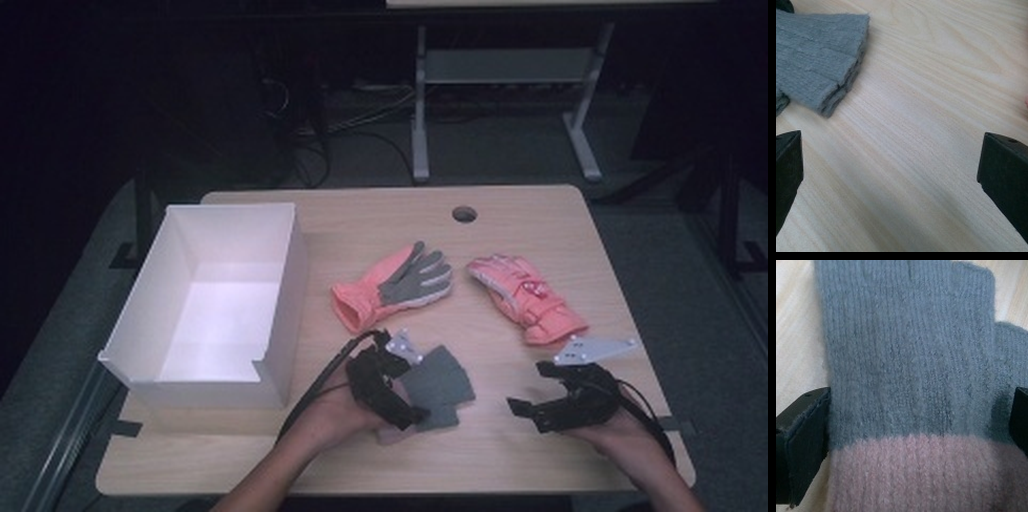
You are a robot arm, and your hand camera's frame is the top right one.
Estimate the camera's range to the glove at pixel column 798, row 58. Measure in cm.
16.6
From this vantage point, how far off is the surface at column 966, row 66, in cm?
17.7
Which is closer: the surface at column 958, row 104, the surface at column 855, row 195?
surface at column 855, row 195
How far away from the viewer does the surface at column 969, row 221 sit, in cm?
12.3
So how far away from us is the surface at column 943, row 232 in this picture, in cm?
12.0
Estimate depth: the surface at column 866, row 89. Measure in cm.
16.7
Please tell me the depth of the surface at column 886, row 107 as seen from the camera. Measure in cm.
15.9
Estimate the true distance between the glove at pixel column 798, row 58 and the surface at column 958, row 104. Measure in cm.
12.2
